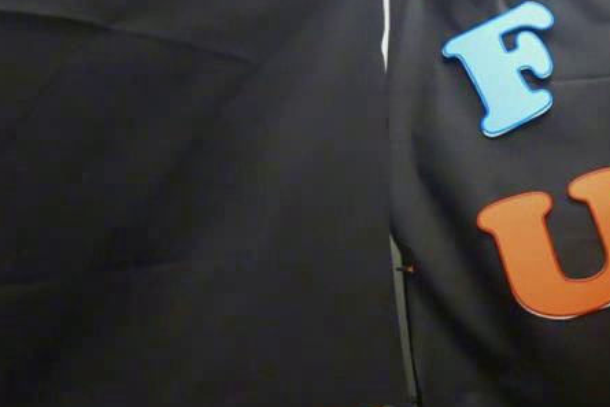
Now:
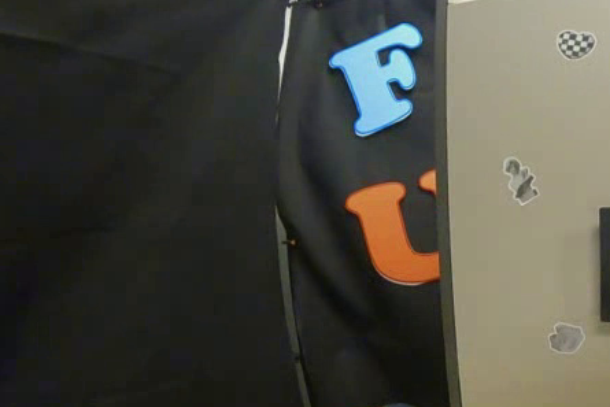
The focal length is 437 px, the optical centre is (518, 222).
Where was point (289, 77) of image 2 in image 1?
[395, 70]
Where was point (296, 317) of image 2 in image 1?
[415, 355]
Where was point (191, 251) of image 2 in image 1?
[279, 283]
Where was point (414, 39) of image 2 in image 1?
[544, 18]
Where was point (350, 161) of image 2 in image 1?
[479, 167]
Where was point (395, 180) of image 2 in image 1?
[538, 189]
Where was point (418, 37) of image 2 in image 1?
[549, 16]
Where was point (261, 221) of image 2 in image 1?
[370, 242]
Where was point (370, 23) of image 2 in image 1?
[487, 5]
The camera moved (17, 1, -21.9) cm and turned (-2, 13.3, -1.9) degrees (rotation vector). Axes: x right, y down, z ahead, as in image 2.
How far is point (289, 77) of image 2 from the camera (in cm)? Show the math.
Same point in image 1: (395, 70)
Lens distortion: too large to triangulate
Depth ≈ 114.4 cm
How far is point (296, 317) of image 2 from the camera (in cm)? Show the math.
Same point in image 1: (415, 355)
Lens distortion: too large to triangulate
Depth ≈ 121.2 cm
